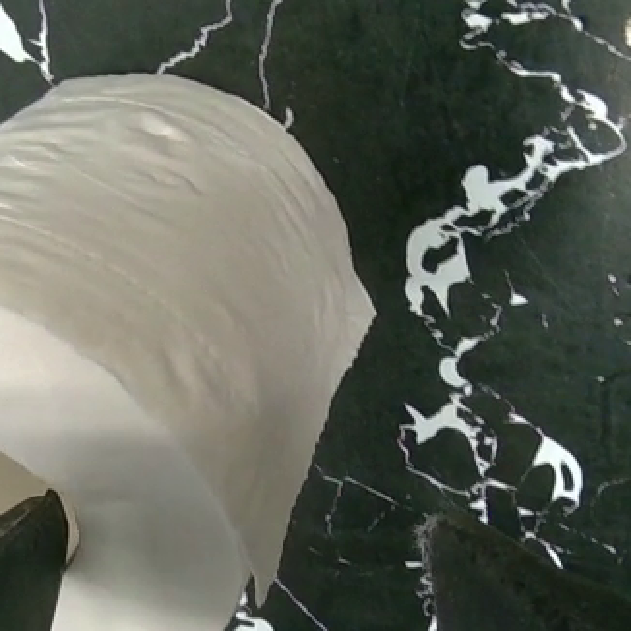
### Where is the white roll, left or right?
left

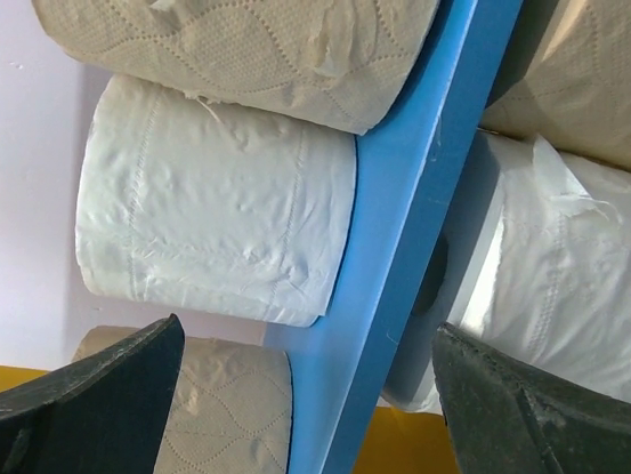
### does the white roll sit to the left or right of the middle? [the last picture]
left

